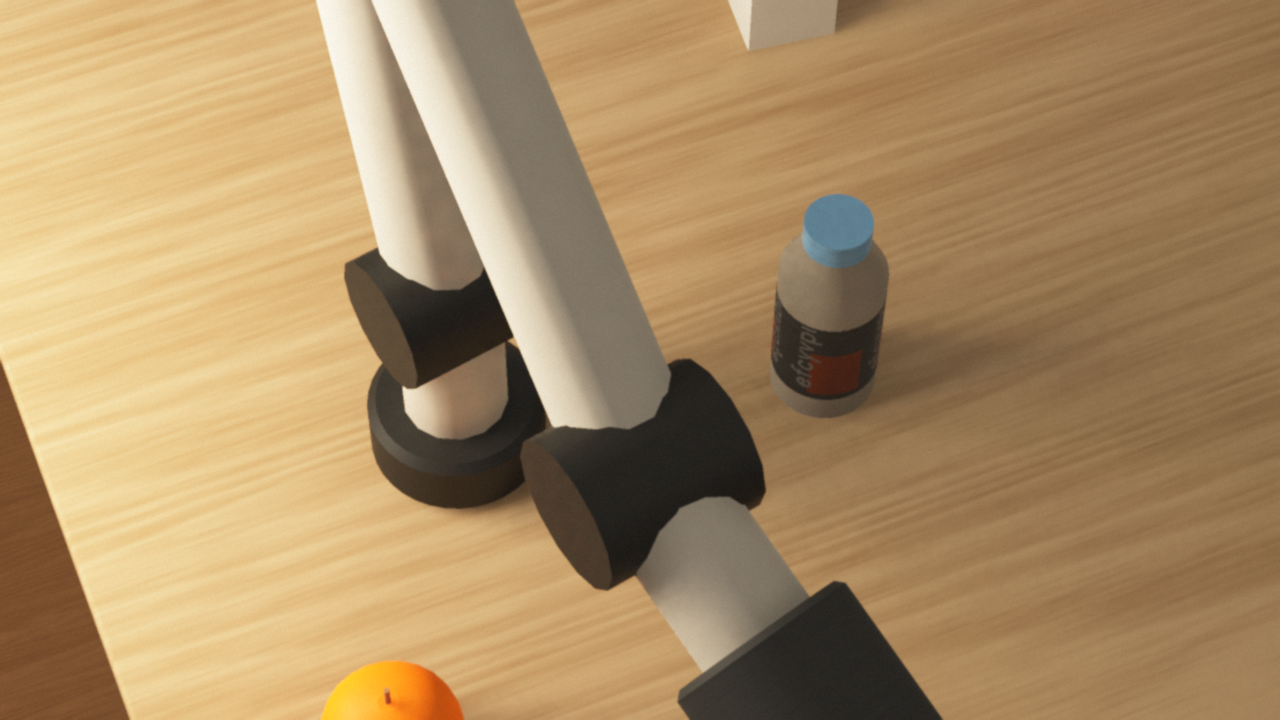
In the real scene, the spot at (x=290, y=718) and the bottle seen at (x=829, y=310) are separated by 29 cm, point to point.
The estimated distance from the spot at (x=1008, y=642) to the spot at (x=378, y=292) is 31 cm.
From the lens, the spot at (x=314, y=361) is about 131 cm away.
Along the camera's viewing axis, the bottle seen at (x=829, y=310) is 122 cm out.
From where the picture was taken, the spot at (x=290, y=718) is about 120 cm away.
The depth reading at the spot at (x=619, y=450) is 98 cm.
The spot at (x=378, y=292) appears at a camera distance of 116 cm.
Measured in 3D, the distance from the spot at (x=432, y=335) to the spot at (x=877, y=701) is 28 cm.
